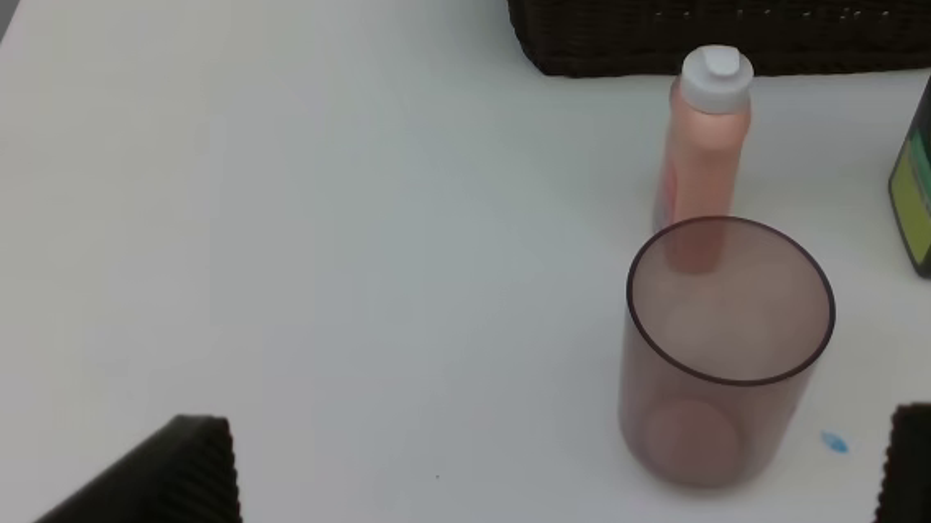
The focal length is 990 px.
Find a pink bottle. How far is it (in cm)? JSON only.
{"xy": [712, 87], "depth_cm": 38.9}
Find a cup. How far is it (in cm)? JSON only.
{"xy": [730, 328], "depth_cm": 39.7}
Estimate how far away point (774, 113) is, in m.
0.535
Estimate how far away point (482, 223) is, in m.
0.486
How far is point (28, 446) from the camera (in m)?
0.410
